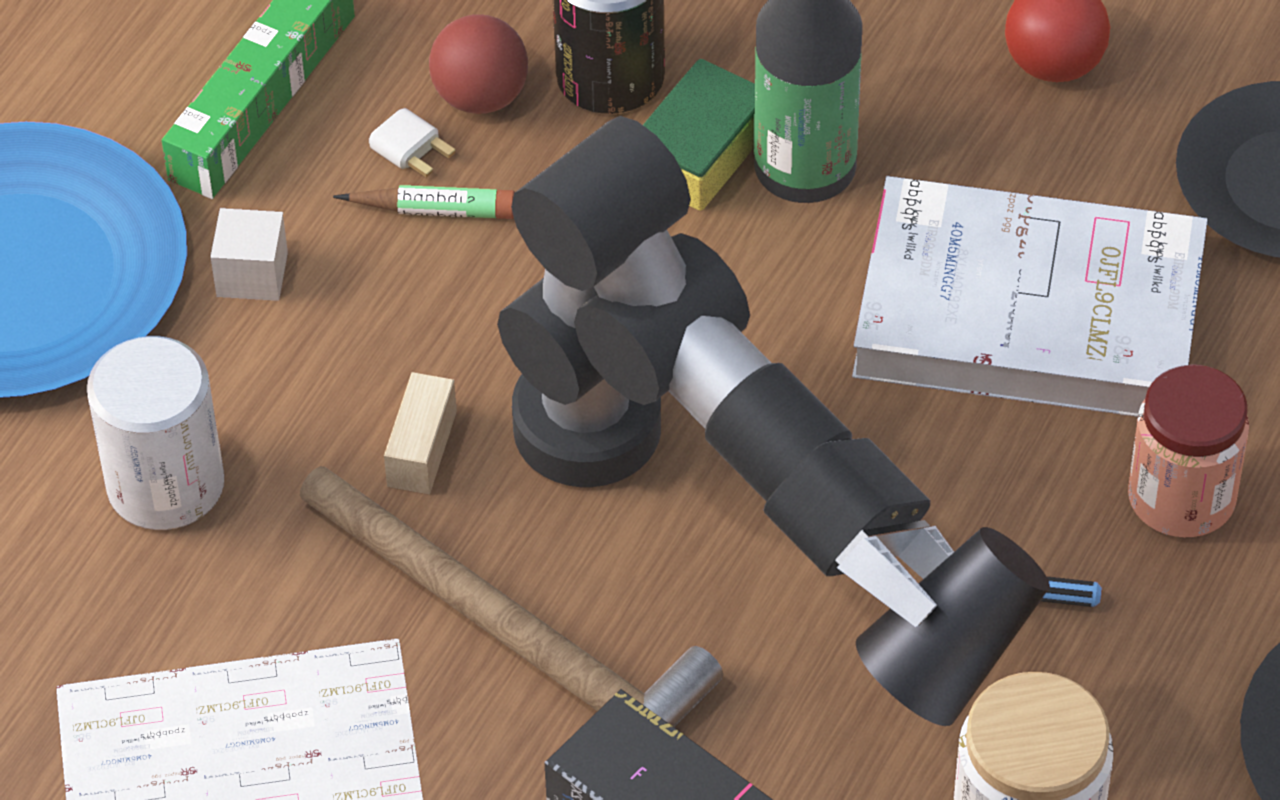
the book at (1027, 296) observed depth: 2.7 m.
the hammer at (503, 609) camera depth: 2.5 m.
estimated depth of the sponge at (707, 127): 2.7 m.
